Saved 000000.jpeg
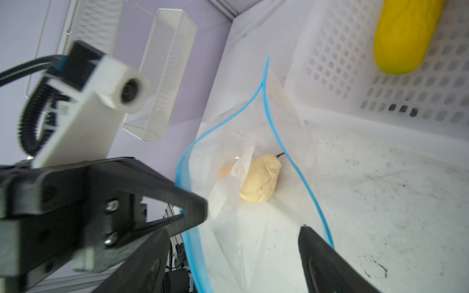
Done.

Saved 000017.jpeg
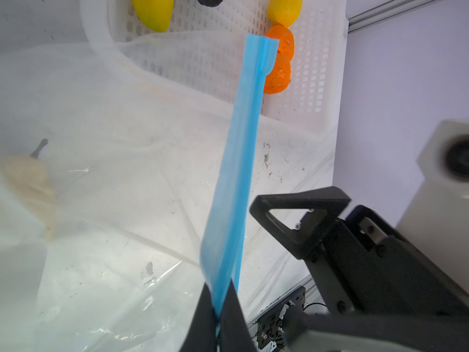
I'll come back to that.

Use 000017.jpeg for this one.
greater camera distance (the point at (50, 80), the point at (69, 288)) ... the point at (69, 288)
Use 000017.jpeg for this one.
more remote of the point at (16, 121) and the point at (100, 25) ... the point at (16, 121)
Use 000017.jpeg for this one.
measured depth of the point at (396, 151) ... 59 centimeters
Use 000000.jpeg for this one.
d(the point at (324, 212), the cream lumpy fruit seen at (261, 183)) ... 9 centimeters
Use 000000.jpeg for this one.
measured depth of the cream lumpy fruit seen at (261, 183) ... 26 centimeters
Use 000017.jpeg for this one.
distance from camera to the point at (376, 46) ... 61 centimeters
